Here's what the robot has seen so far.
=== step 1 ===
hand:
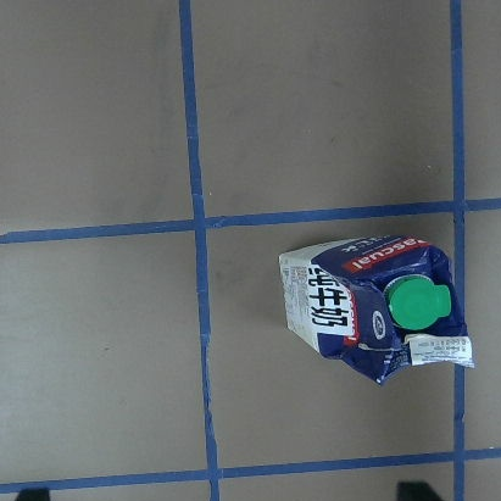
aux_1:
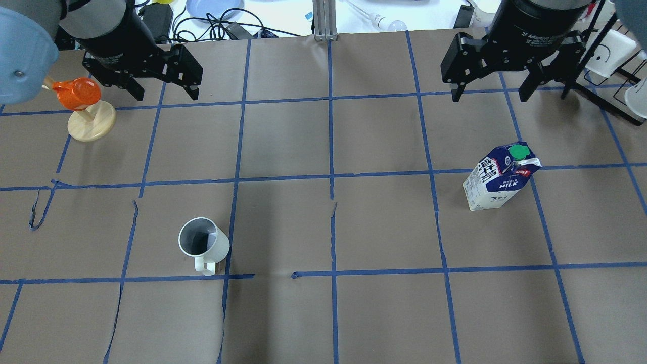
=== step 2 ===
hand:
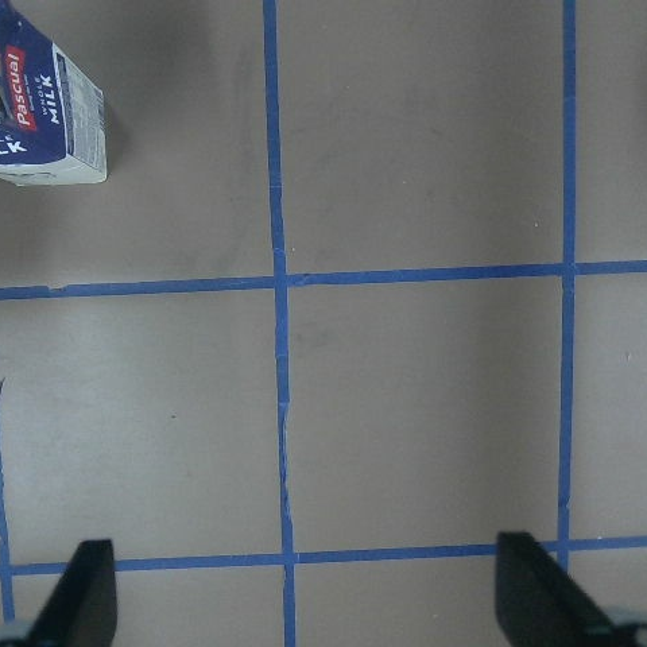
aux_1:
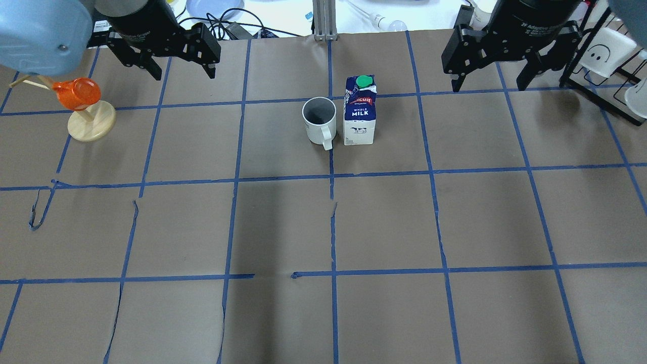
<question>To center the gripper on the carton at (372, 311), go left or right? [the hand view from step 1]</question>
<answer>right</answer>
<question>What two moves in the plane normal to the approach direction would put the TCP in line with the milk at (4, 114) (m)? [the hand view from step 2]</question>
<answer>left by 0.14 metres, up by 0.15 metres</answer>
